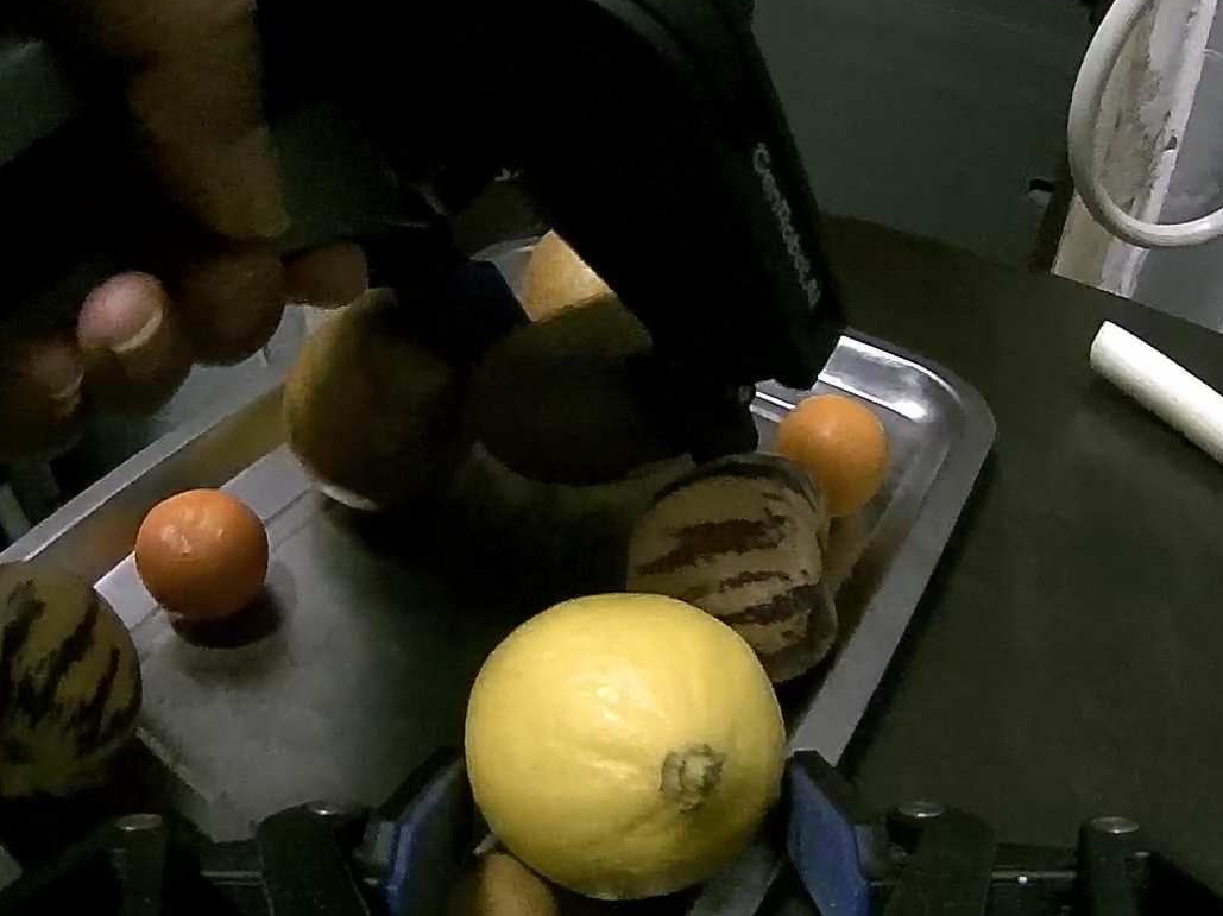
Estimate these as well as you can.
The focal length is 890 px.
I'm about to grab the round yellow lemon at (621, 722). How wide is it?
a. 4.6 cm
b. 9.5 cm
a
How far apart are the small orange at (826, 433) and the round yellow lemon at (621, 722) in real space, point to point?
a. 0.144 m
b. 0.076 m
a
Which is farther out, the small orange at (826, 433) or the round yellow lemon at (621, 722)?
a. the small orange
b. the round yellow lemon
a
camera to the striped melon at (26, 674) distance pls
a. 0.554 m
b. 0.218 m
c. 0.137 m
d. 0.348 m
c
